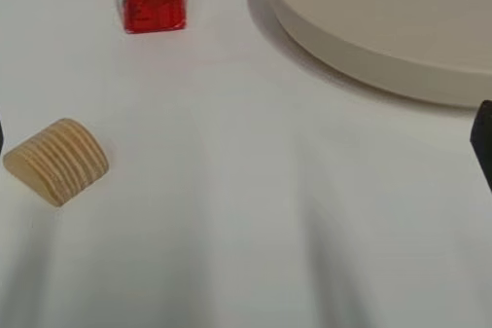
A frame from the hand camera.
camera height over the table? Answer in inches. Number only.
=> 7.3
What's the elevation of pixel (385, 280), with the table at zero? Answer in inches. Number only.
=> 0.0
